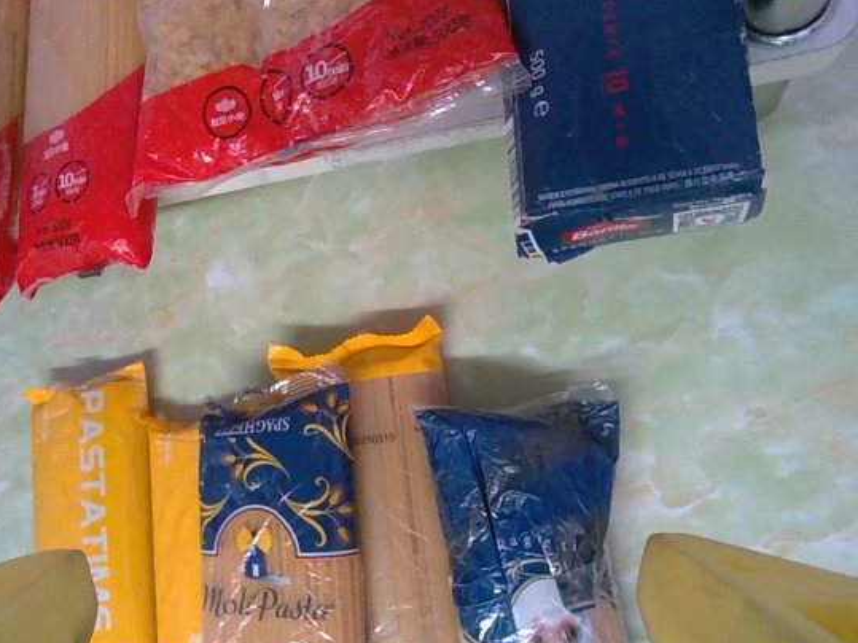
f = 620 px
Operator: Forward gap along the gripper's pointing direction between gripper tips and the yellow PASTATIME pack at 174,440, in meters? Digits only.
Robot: 0.204
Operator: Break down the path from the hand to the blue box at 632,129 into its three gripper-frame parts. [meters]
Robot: right 0.079, then up 0.050, then forward 0.116
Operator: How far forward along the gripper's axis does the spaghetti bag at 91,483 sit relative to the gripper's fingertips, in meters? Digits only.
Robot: 0.207
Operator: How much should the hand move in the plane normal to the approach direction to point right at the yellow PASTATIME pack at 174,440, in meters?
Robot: left 0.097, then down 0.119
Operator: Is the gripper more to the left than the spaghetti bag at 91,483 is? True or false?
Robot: False.
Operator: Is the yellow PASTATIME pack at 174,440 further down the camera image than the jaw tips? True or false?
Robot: False.
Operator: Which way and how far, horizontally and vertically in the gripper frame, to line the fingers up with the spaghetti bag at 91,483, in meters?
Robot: left 0.148, then down 0.150
